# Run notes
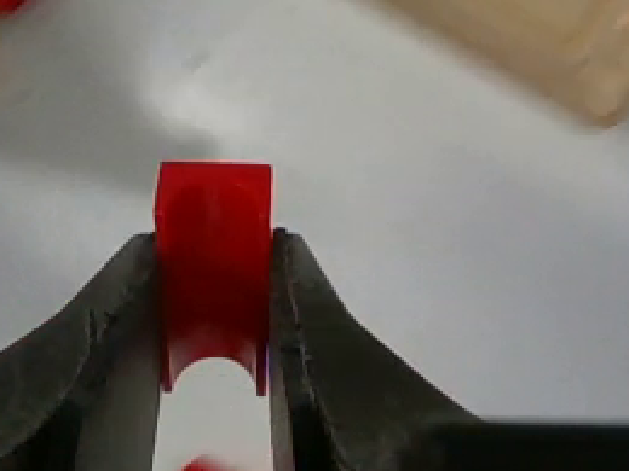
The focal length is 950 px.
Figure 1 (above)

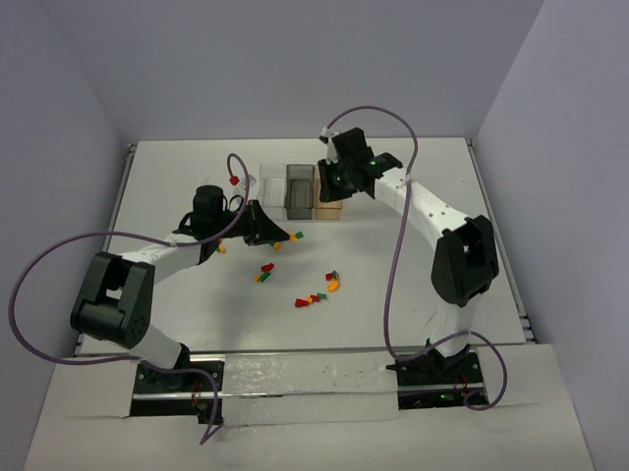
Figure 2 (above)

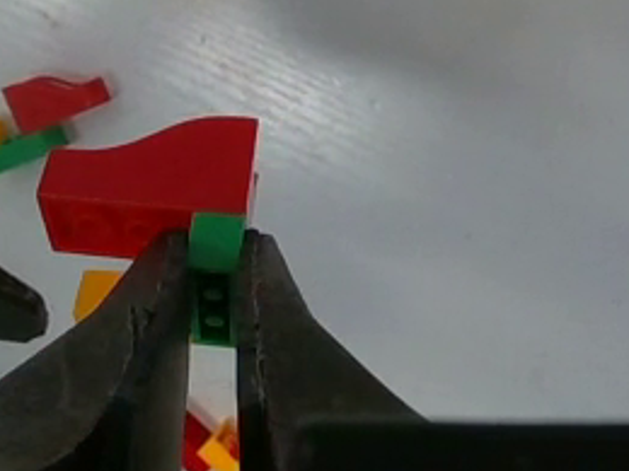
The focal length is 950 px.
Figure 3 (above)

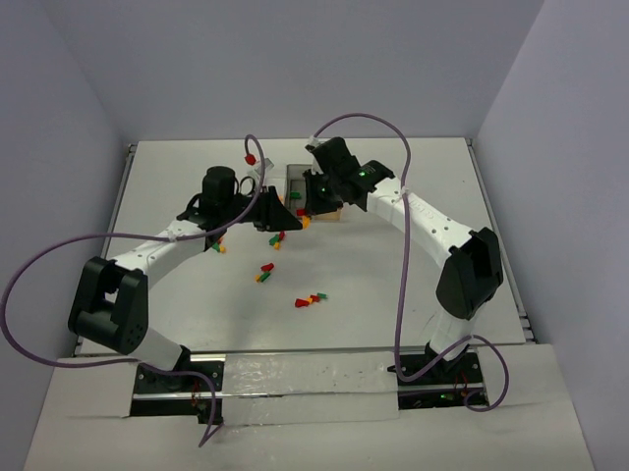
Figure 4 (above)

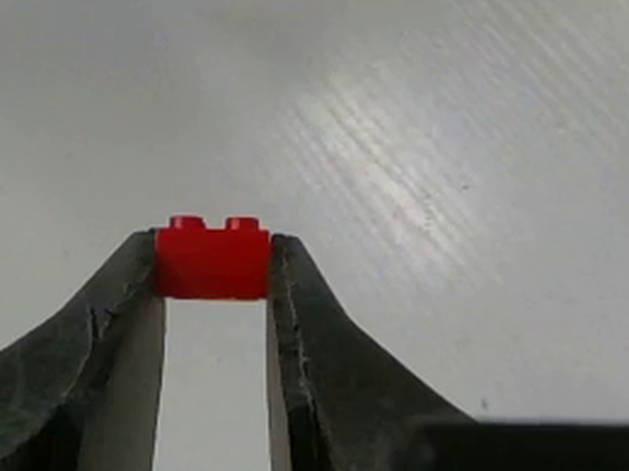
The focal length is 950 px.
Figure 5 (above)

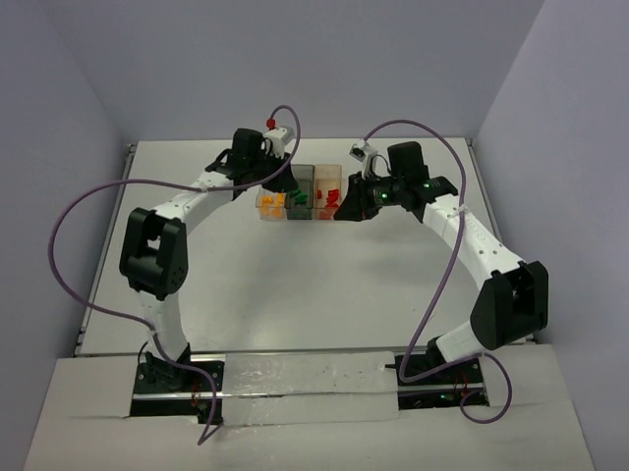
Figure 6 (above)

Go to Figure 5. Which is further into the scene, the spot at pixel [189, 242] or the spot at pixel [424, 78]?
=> The spot at pixel [424, 78].
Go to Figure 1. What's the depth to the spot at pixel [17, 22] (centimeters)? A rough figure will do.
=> 30 cm.
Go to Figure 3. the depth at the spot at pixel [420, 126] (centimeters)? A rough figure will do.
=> 31 cm.
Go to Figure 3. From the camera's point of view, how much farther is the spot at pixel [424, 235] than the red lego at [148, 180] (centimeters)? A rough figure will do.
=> 18 cm.
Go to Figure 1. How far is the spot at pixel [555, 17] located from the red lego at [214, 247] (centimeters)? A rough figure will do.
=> 17 cm.
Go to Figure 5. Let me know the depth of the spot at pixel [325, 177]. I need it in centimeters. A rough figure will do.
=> 36 cm.
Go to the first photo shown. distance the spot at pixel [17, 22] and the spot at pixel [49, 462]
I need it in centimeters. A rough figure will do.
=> 26 cm.
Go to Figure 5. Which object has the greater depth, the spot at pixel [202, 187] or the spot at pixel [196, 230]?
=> The spot at pixel [202, 187].
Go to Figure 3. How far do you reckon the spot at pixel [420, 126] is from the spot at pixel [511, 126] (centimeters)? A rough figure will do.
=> 3 cm.
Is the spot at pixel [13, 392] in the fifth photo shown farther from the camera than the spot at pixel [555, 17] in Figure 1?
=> No.
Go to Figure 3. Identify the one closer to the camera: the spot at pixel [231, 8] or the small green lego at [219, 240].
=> The small green lego at [219, 240].
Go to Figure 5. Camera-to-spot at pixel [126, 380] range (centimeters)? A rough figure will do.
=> 9 cm.
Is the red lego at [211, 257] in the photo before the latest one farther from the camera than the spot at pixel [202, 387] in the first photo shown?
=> No.
